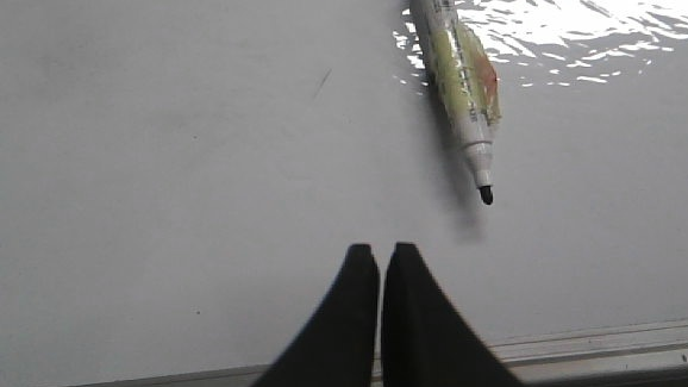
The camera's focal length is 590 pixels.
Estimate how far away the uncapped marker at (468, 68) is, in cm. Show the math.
Physical size ≈ 2.9 cm
Edges: (433, 83), (489, 60)
Apparent size = √((489 − 433)² + (83 − 60)²) = 61 px
Depth = focal length × physical size / apparent size = 590 × 2.9 / 61 = 28.0 cm
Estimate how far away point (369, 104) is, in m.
0.283
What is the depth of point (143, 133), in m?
0.283
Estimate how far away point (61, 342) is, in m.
0.250
